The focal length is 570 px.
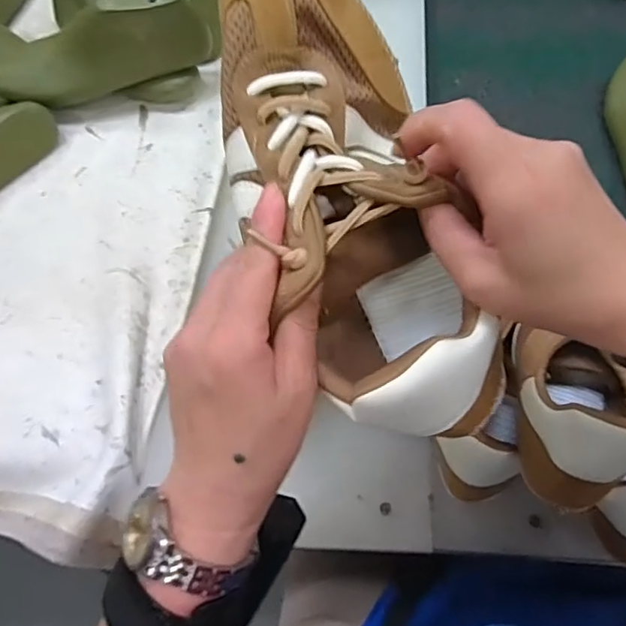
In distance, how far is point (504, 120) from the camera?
0.732m

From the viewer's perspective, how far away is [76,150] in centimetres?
69.1

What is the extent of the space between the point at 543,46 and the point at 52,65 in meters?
0.645

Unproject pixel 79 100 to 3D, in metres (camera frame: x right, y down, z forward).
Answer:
(-0.277, -0.257, 0.683)

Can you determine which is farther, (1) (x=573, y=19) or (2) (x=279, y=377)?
(1) (x=573, y=19)

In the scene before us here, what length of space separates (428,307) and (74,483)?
0.368 m

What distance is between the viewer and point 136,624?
26.4cm

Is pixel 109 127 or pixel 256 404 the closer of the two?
pixel 256 404

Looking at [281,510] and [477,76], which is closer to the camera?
[281,510]

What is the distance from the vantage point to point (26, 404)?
0.546 metres

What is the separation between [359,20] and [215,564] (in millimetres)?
262

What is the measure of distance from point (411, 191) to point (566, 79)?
651 mm

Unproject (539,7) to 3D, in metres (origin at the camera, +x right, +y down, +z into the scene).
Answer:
(0.345, -0.464, 0.804)

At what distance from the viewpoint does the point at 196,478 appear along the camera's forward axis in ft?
0.835

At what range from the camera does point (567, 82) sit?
736 mm

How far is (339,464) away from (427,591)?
132mm

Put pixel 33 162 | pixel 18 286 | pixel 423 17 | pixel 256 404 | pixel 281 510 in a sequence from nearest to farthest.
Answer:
pixel 256 404 < pixel 281 510 < pixel 18 286 < pixel 33 162 < pixel 423 17

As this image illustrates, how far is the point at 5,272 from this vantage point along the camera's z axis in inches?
24.28

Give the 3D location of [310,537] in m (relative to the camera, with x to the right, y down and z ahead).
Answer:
(0.000, 0.174, 0.476)

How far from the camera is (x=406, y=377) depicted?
0.235 metres

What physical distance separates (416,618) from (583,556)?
5.42 inches

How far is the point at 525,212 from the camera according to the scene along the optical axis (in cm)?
19.9

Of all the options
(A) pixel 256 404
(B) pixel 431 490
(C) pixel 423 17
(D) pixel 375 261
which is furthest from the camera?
(C) pixel 423 17
